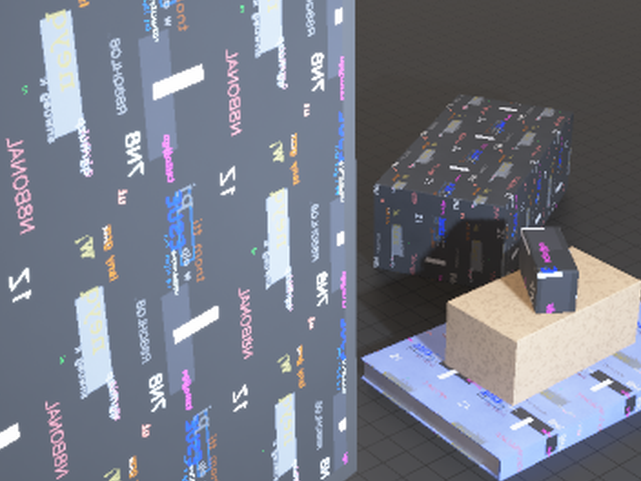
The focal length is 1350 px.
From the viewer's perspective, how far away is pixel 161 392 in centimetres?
54.4

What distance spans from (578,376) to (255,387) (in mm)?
414

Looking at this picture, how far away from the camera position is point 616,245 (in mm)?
1157

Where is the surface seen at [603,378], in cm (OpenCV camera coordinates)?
(20.1, 9.7, 94.6)

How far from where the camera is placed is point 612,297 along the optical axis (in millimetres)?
944

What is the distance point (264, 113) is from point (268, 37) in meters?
0.03

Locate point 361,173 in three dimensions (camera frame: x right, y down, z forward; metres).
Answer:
(0.039, -0.063, 1.290)

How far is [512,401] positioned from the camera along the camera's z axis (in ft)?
3.00

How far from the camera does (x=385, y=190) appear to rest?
42.93 inches

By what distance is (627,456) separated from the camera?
2.931 ft

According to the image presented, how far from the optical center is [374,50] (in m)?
1.59

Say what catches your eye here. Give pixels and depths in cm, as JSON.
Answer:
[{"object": "box", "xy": [549, 270], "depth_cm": 90.8}]

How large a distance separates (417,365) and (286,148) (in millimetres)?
430

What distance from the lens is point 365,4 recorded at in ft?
5.69
